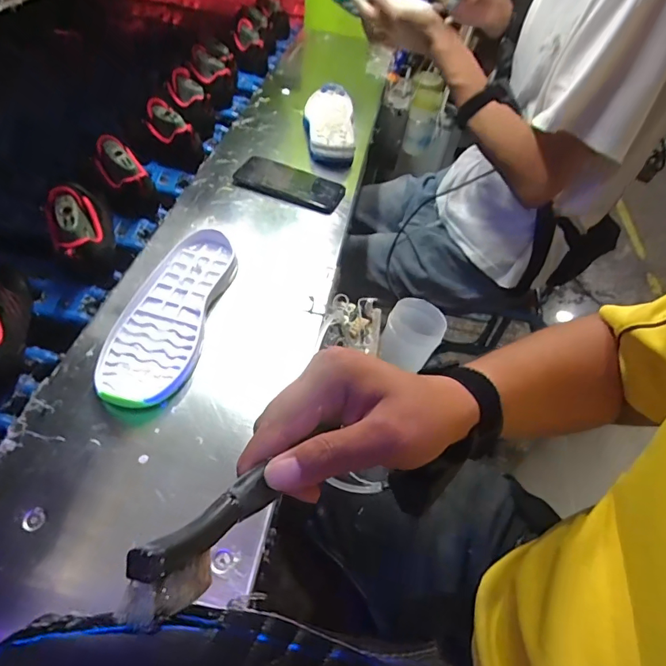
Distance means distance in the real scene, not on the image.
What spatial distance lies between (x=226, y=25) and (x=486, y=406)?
1048 mm

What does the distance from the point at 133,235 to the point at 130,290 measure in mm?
147

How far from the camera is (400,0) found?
604mm

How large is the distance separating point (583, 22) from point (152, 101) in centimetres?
59.1

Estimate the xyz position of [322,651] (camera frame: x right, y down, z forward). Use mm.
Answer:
(-4, 130, 181)

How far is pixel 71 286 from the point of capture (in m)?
0.537

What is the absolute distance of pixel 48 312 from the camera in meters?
0.510

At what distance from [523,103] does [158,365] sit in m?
0.611

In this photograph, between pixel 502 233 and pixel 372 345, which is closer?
pixel 372 345

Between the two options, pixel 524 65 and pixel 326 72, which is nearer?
pixel 524 65

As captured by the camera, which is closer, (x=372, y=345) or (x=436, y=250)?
(x=372, y=345)

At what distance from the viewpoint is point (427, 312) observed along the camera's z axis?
577 mm

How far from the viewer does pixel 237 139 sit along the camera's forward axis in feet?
2.432

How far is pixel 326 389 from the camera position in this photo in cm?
23.6

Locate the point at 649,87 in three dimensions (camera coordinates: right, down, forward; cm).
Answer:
(33.7, -26.2, 47.0)

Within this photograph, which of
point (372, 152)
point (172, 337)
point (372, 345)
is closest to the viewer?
point (172, 337)

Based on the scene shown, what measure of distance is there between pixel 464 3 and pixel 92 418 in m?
0.713

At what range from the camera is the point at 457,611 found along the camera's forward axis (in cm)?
40.3

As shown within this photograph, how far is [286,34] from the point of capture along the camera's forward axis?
1123 mm

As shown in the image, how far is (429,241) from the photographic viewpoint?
0.815 metres

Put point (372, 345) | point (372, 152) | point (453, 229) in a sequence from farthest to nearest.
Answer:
point (372, 152), point (453, 229), point (372, 345)

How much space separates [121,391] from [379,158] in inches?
36.83

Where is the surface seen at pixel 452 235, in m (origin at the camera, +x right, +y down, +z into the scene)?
(0.215, -0.175, 0.794)
